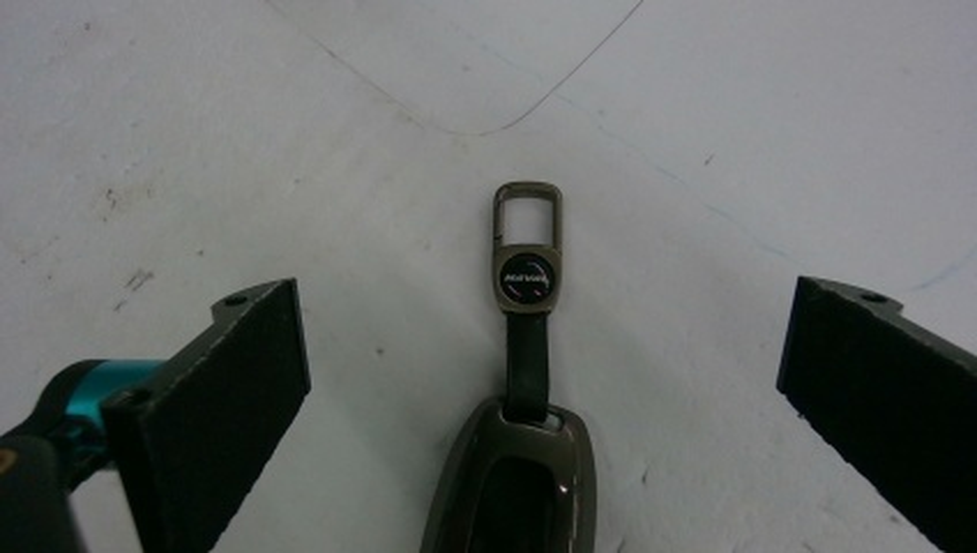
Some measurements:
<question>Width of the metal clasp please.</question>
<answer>0.020 meters</answer>
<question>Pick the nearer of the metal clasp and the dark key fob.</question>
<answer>The dark key fob</answer>
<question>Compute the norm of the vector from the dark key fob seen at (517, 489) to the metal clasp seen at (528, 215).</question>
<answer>0.079 meters</answer>
